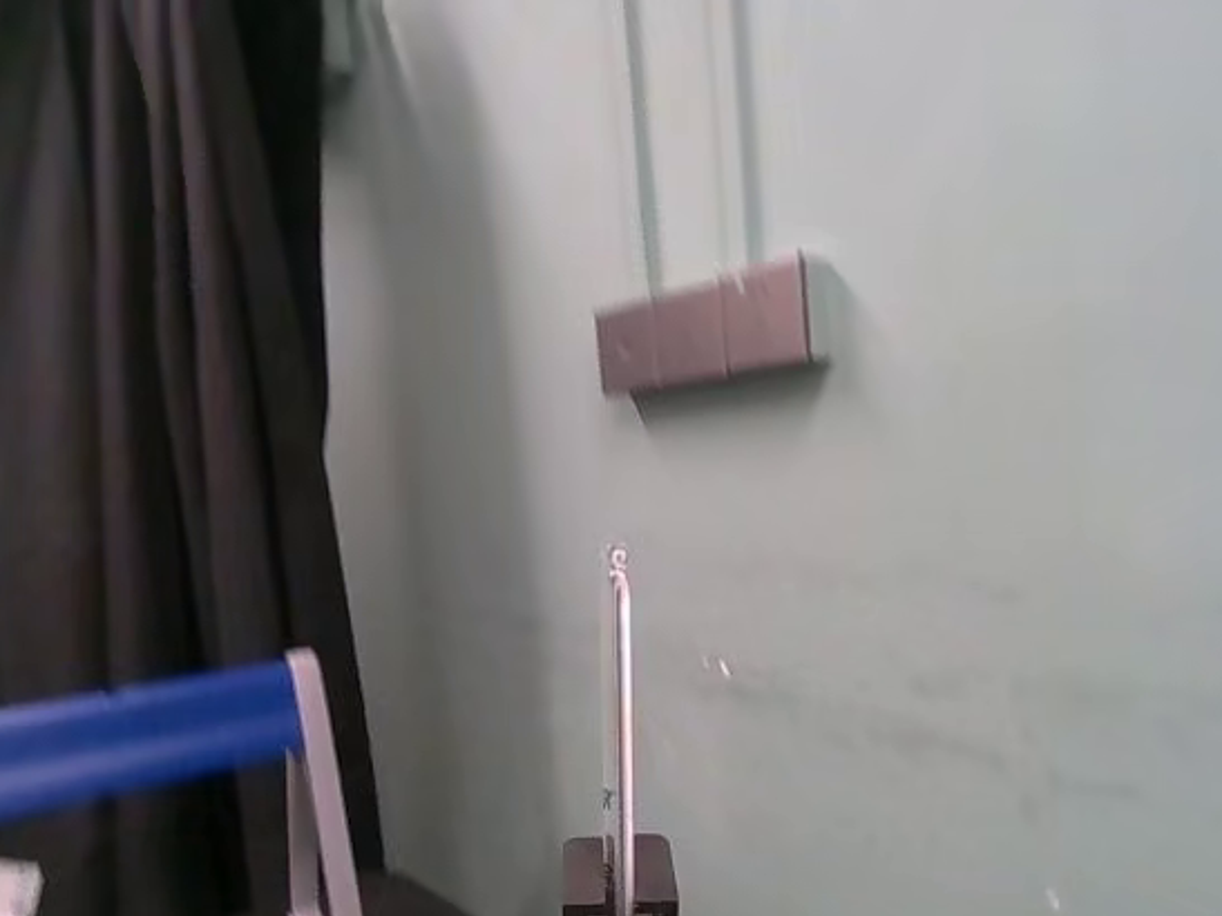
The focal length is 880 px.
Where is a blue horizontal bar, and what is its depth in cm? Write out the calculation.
Position in the image: (10, 765)
Edges: (89, 696), (106, 795)
Apparent size = sqrt((106 - 89)**2 + (795 - 696)**2) = 100 px
Actual size ~ 7.2 cm
Distance = focal length * actual size / apparent size = 880 * 7.2 / 100 = 63.4 cm
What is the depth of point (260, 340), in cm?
102.6
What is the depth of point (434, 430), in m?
1.30
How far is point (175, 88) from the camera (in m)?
1.04
